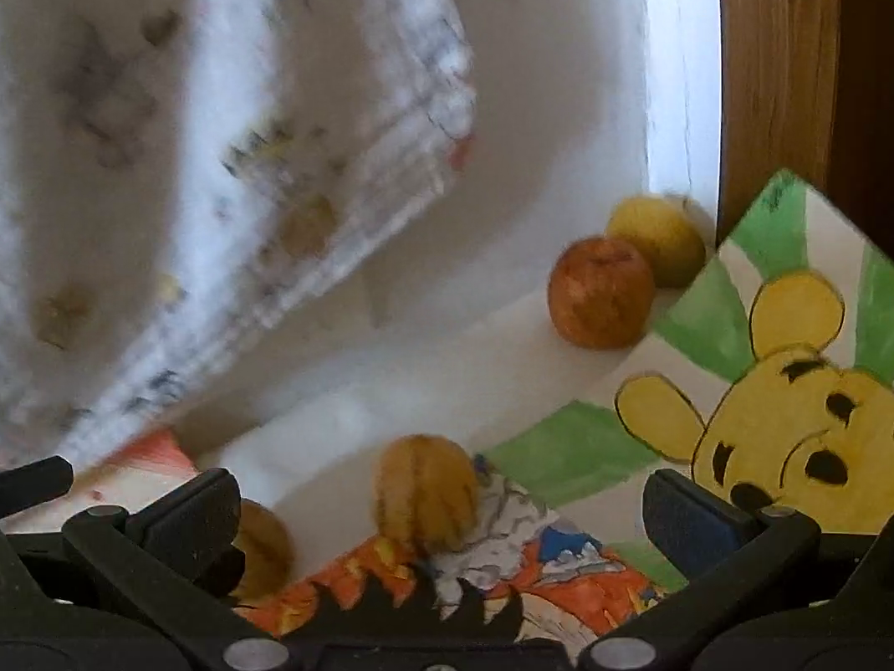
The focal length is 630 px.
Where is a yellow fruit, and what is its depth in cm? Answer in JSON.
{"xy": [426, 489], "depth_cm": 25.6}
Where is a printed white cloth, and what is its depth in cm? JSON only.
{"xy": [115, 51], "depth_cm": 22.3}
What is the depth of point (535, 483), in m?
0.297
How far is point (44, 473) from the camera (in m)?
0.229
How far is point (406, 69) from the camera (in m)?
0.280
